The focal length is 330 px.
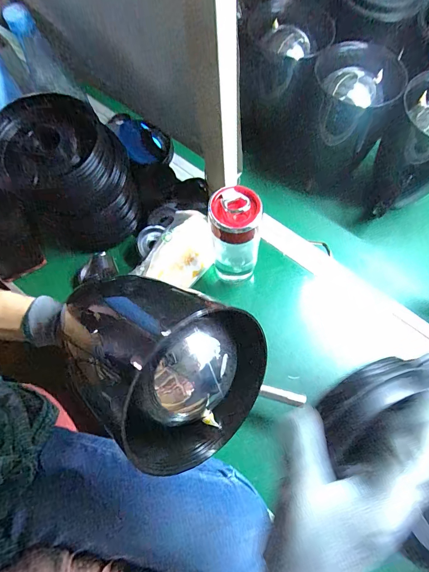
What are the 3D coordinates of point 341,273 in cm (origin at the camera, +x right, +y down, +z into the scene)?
(21.9, -2.1, 54.8)

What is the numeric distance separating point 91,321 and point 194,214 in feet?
0.90

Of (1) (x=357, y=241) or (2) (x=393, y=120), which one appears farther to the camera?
(1) (x=357, y=241)

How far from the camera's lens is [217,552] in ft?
1.10

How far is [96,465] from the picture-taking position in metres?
0.39

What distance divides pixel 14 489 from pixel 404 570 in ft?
1.62

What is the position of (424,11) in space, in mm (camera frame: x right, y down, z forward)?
(335, -434, 520)

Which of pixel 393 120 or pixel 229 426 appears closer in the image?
pixel 229 426

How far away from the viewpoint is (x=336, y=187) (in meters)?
0.61

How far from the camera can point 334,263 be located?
1.819ft

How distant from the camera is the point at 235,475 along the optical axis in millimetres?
386

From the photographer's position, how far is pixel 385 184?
1.824 ft

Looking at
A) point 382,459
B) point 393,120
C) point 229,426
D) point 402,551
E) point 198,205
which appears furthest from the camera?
point 198,205

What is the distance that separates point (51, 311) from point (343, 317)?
0.42m

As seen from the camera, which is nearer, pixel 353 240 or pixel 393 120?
pixel 393 120

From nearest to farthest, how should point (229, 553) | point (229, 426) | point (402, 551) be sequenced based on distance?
point (229, 426)
point (229, 553)
point (402, 551)

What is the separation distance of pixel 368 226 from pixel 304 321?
0.23 meters

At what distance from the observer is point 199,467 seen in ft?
1.26

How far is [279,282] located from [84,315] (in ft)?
1.06

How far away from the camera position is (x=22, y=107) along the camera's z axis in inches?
18.00

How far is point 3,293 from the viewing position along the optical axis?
364 millimetres

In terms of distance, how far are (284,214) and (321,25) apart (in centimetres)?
31.0

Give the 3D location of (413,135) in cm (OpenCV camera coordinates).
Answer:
(30.4, -22.8, 48.8)
